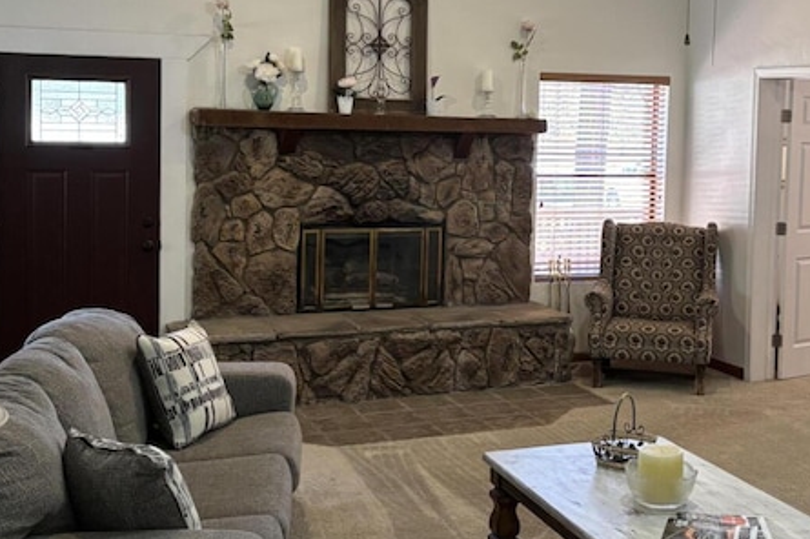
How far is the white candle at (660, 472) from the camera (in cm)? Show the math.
Edge pixels: (660, 440), (660, 505)
Physical size ≈ 18.2 cm
Size in the image = 505 - 440 = 65 px
Focal length ≈ 1150 px
Distance from the camera = focal length · physical size / size in the image = 1150 · 18.2 / 65 = 322.0 cm
